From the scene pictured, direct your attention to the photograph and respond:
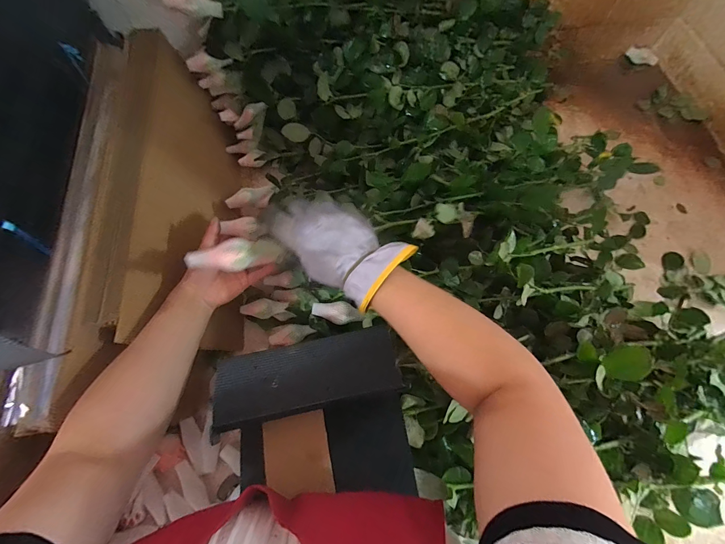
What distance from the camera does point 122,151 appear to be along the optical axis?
52.3cm

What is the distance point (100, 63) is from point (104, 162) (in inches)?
8.20

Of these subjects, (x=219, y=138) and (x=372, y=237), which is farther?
(x=219, y=138)

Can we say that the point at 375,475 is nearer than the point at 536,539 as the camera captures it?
No

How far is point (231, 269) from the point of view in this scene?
36.6 cm

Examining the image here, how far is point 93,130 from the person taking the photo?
1.654ft

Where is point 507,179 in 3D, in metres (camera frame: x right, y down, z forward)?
(0.280, -0.179, 0.612)

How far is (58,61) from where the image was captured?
46.6 cm

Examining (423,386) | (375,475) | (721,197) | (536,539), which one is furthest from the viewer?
(721,197)

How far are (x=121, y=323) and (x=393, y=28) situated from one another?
677 mm

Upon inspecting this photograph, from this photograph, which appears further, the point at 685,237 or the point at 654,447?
the point at 685,237

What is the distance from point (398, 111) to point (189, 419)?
0.705 meters

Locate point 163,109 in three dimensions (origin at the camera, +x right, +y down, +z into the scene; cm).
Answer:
(-35.1, -28.6, 55.9)

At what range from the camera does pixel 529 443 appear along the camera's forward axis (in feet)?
0.783

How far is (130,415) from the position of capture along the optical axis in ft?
1.138

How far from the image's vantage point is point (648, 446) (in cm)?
42.1

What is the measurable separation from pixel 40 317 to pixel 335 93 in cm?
60.0

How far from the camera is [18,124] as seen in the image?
0.383 meters

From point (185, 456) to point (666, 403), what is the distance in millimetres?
686

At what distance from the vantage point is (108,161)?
1.642ft

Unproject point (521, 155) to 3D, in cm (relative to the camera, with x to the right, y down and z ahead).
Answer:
(31.0, -22.7, 61.6)

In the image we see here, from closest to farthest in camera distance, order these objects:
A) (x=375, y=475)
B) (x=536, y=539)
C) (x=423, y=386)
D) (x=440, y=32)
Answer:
(x=536, y=539)
(x=375, y=475)
(x=423, y=386)
(x=440, y=32)

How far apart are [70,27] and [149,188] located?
0.280 m
